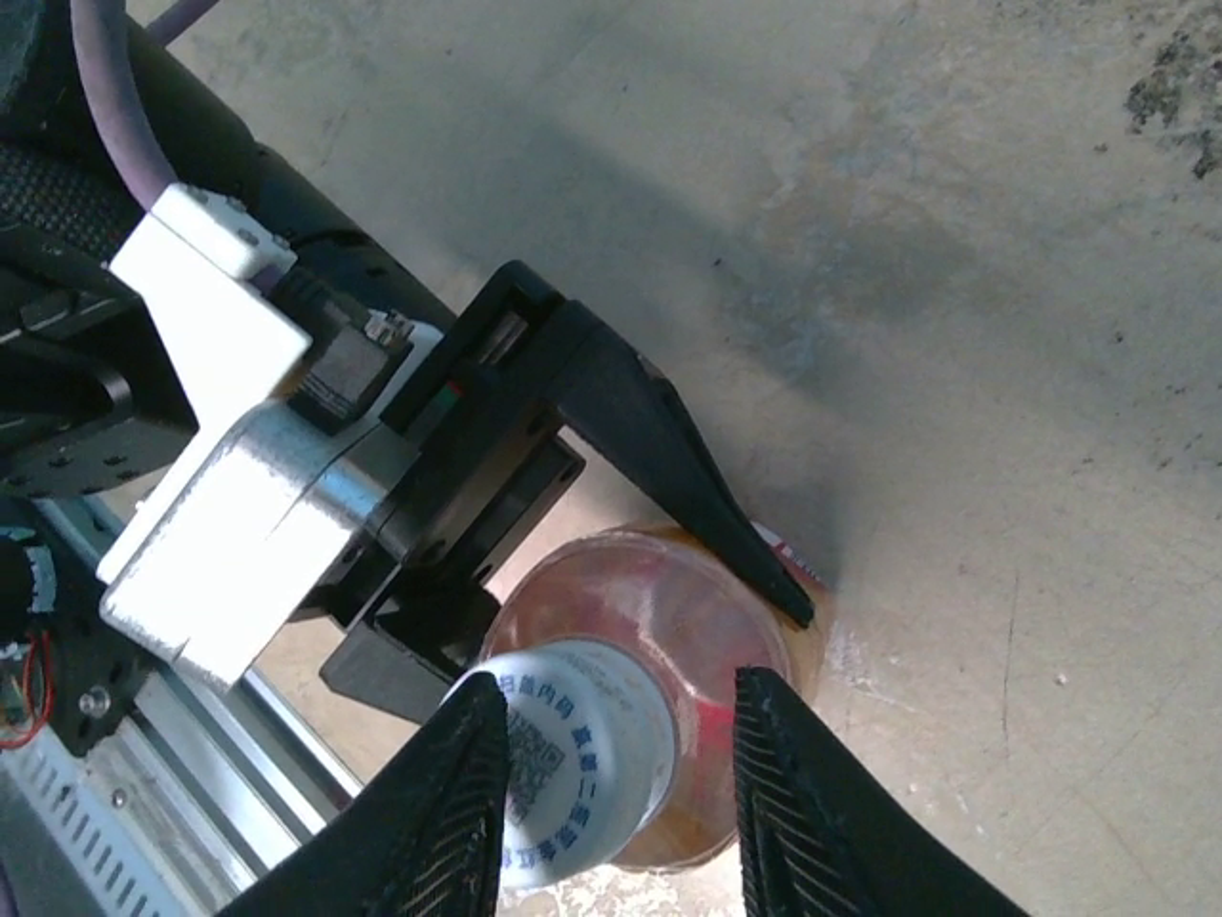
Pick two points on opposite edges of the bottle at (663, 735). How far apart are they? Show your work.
Physical size ~ 6.4 cm
Edges: (638, 527), (680, 868)
Apparent size = sqrt((680 - 638)**2 + (868 - 527)**2) = 344 px
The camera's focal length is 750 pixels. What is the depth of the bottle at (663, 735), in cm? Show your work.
Depth = focal length * physical size / apparent size = 750 * 6.4 / 344 = 14.0 cm
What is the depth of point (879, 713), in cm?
25.6
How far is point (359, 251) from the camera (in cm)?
19.9
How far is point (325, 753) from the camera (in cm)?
33.9
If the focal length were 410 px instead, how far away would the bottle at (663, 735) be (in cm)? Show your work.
Depth = focal length * physical size / apparent size = 410 * 6.4 / 344 = 7.6 cm
